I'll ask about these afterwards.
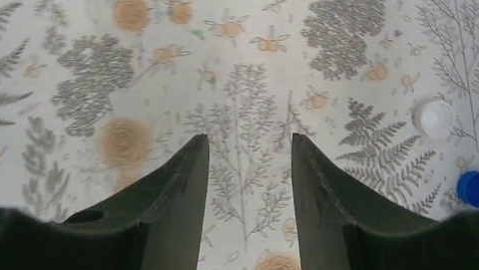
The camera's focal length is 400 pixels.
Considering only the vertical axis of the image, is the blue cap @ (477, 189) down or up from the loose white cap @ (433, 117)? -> down
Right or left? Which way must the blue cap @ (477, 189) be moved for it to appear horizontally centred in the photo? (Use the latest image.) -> left
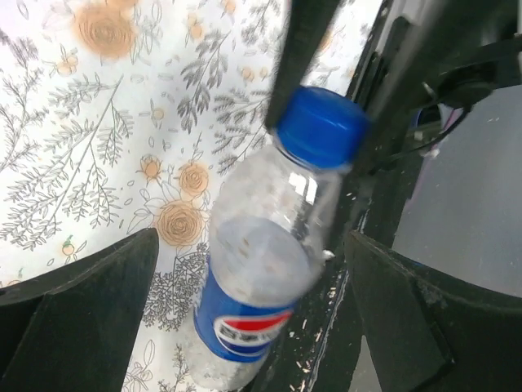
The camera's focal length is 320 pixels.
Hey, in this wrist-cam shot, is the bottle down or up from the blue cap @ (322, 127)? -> down
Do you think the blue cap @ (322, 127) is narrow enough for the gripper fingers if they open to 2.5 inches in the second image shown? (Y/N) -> Y
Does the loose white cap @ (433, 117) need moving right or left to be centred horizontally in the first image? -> left
